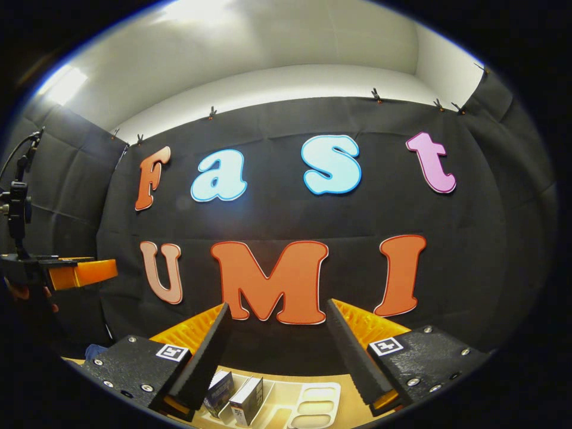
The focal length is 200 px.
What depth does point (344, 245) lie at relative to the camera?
454mm

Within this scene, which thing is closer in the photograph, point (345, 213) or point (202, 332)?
point (202, 332)

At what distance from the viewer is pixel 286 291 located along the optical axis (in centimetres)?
47.0

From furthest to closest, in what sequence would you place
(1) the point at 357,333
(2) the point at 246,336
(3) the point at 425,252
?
(2) the point at 246,336, (3) the point at 425,252, (1) the point at 357,333

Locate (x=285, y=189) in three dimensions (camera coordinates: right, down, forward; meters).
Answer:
(0.000, -0.076, 0.512)

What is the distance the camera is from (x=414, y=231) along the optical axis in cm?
41.7

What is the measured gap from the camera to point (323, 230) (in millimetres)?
470

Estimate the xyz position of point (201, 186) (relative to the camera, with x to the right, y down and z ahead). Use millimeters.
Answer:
(-279, -109, 585)

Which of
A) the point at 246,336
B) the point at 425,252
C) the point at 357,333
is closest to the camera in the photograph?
the point at 357,333

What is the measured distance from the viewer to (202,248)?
1.785 feet

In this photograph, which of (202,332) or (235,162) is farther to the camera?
(235,162)

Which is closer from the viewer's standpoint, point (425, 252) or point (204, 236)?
point (425, 252)

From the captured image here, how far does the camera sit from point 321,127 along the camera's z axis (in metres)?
0.533

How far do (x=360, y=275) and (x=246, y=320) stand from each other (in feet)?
1.241

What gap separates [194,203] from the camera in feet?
1.906

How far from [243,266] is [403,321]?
1.688 ft

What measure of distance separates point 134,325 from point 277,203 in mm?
966

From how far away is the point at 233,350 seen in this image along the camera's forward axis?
510 millimetres

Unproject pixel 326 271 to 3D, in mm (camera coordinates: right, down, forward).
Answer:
(104, 162, 455)

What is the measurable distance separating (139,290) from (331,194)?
89.2 centimetres

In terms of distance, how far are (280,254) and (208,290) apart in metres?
0.284

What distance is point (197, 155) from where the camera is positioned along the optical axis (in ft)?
2.032

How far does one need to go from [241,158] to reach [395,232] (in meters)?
0.513
